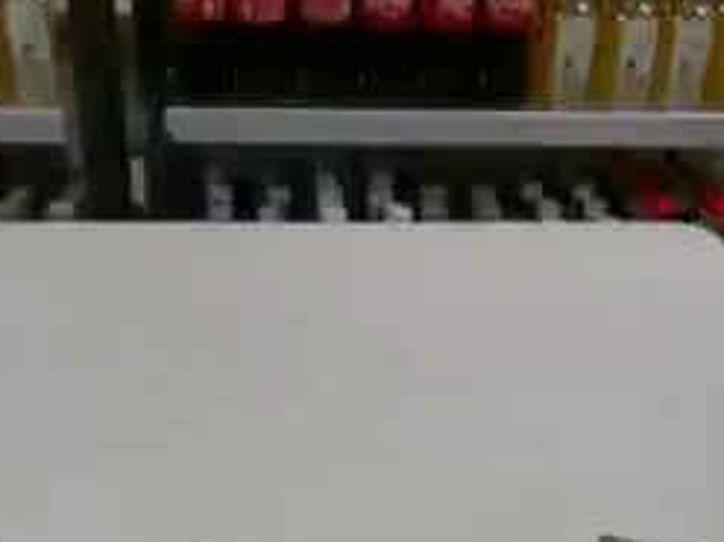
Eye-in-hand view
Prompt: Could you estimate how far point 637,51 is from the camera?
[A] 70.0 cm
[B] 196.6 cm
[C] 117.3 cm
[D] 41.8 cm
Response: [C] 117.3 cm

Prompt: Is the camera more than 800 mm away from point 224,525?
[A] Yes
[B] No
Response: [B] No

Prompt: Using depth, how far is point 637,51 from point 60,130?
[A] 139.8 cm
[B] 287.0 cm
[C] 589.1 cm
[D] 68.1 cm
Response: [D] 68.1 cm

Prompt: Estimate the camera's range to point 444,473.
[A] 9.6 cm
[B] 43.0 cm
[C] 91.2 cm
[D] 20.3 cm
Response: [B] 43.0 cm

